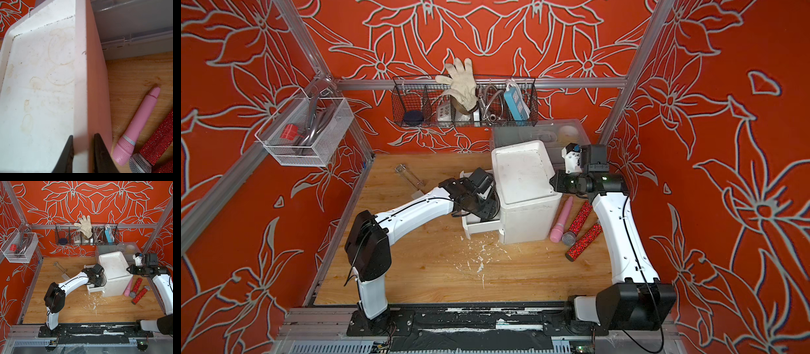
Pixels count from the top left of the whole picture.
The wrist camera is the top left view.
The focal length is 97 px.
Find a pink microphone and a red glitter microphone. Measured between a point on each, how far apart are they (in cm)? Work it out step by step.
Pink microphone: at (139, 124), depth ~ 27.4 cm
Red glitter microphone: at (170, 132), depth ~ 24.6 cm
Offset in the image plane ~ 6.5 cm
Depth offset = 27.4 - 24.6 = 2.8 cm
Total distance = sqrt(offset in the image plane**2 + depth offset**2) = sqrt(6.5**2 + 2.8**2) = 7.1 cm
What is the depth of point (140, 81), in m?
0.33
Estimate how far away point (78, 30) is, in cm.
10.7
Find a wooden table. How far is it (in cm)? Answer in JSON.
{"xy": [166, 71], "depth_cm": 31.0}
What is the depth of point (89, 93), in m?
0.09
